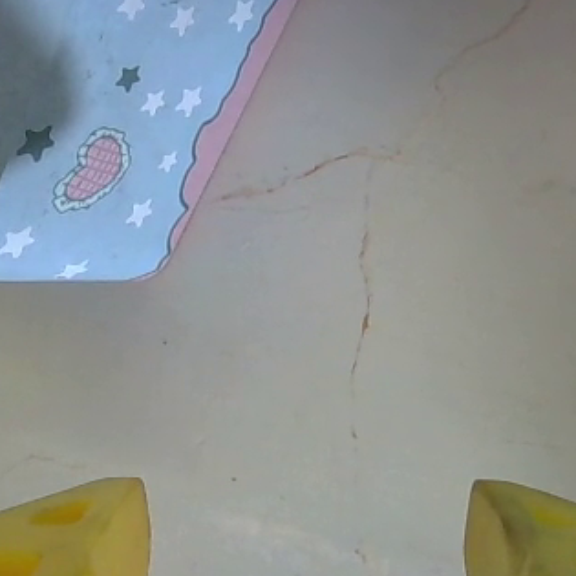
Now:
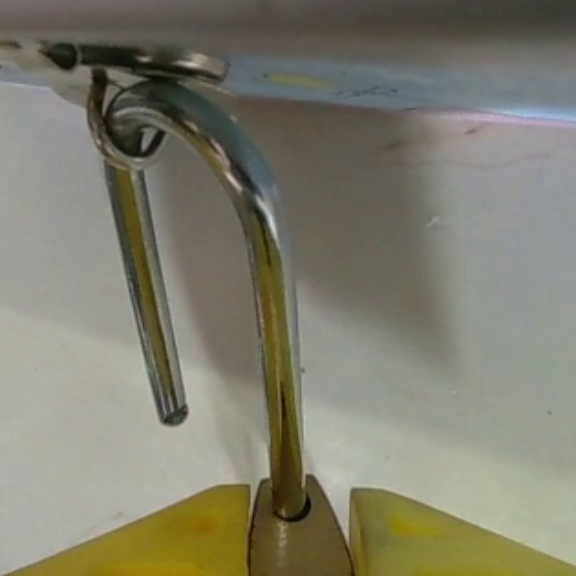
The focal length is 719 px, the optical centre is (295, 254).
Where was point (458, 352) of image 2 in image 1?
[258, 325]
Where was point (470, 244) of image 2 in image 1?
[267, 258]
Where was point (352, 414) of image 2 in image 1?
[194, 369]
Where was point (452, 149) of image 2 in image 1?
[259, 200]
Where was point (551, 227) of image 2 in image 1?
[311, 249]
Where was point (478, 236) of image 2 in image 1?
[272, 254]
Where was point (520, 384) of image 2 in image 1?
[292, 344]
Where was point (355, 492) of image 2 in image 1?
on the gripper
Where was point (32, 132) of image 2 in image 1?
out of view
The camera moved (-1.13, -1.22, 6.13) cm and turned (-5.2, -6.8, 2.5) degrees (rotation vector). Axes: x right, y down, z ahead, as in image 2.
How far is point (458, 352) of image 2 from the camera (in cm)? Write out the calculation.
Match in image 1: (258, 325)
Lens distortion: small
Corrected for the turn = (258, 325) rotated by (5.2, 6.8, -2.5) degrees = (345, 259)
Shift in x = 345 − 458 = -113 px
Pixels from centre = 345 − 295 = 50 px
Depth = (focal length × move right − pixels from centre × move ahead) ÷ shift = (719 × (-1.13) − 50 × 6.13) ÷ (-113) = (-812.47 − 306.5) ÷ (-113) = -1118.97 ÷ (-113) = 9.9 cm
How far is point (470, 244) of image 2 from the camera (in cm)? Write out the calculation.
Match in image 1: (267, 258)
Lens distortion: small
Corrected for the turn = (267, 258) rotated by (5.2, 6.8, -2.5) degrees = (351, 192)
Shift in x = 351 − 470 = -119 px
Pixels from centre = 351 − 295 = 56 px
Depth = (focal length × move right − pixels from centre × move ahead) ÷ shift = (719 × (-1.13) − 56 × 6.13) ÷ (-119) = (-812.47 − 343.28) ÷ (-119) = -1155.75 ÷ (-119) = 9.7 cm
